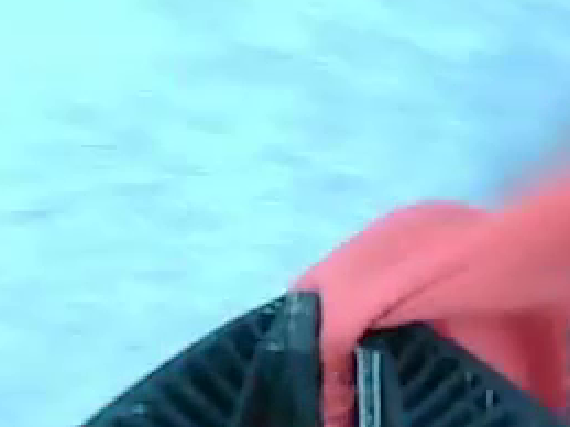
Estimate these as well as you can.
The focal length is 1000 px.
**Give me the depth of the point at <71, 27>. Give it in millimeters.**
Its depth is about 237 mm.

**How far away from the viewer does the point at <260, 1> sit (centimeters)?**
It's roughly 23.5 cm from the lens.

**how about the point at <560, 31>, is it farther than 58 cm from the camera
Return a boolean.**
false

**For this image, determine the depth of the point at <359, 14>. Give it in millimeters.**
234 mm.

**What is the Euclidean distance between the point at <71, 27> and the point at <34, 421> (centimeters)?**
About 9.1 cm, straight-line.

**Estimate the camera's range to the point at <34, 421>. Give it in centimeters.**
Estimated at 24.3 cm.

